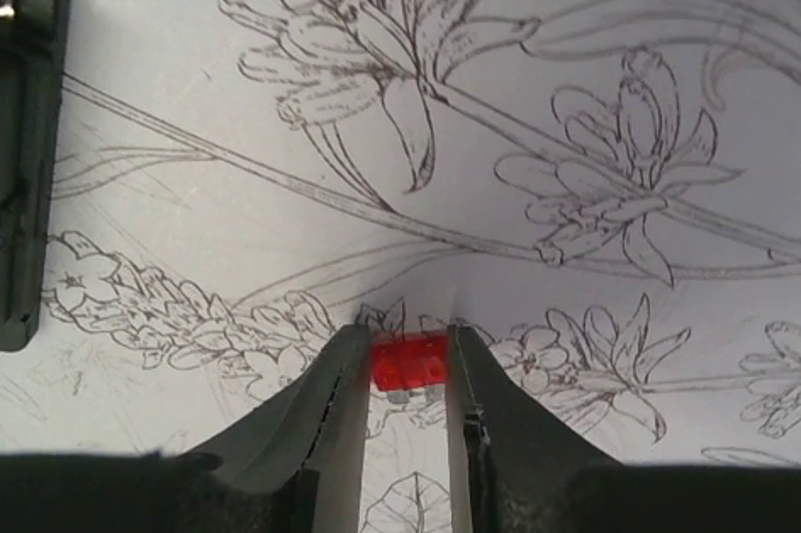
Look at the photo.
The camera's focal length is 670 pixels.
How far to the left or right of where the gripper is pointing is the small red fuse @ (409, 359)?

0.5 cm right.

